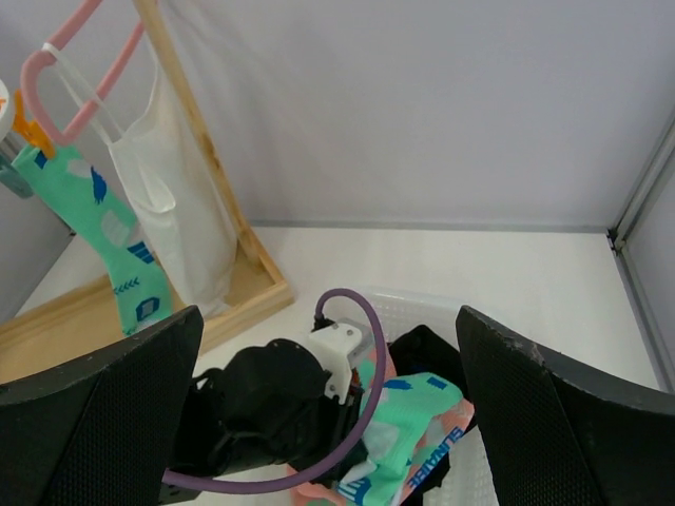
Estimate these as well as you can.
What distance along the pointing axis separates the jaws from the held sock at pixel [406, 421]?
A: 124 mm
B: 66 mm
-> B
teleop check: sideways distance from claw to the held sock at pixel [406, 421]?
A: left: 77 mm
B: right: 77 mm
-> B
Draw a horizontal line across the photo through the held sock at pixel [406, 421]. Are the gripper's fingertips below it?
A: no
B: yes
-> A
